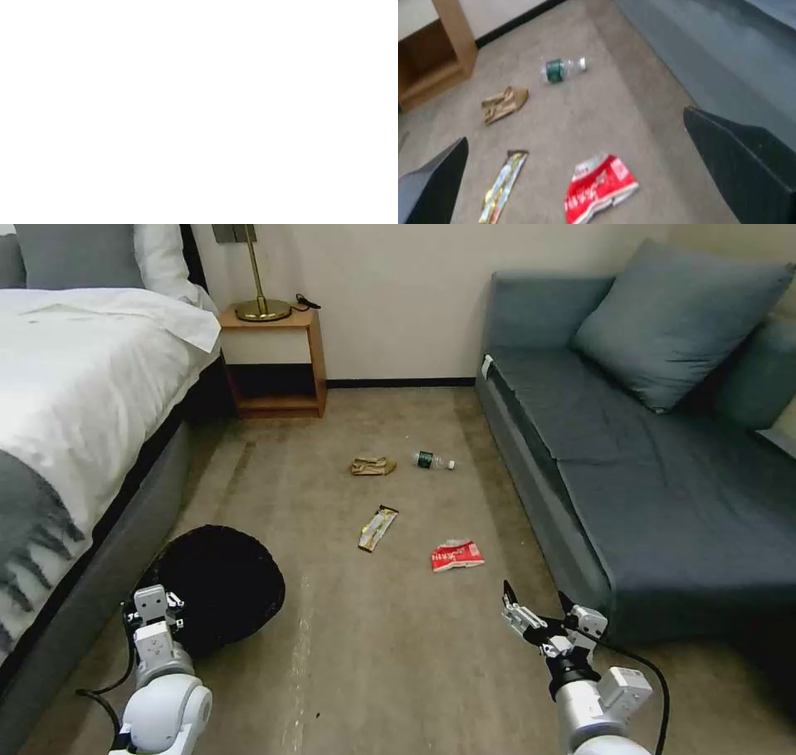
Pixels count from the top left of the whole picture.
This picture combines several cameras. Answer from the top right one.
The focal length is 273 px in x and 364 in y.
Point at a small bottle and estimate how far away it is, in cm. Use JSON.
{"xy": [563, 68], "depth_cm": 99.0}
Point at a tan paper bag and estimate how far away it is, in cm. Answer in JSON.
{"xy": [504, 103], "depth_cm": 99.0}
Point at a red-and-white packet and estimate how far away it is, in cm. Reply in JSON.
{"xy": [598, 191], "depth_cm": 58.4}
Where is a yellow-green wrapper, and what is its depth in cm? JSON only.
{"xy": [503, 187], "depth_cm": 73.2}
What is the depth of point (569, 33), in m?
1.28
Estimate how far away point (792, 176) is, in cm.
7.6
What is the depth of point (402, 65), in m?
1.50
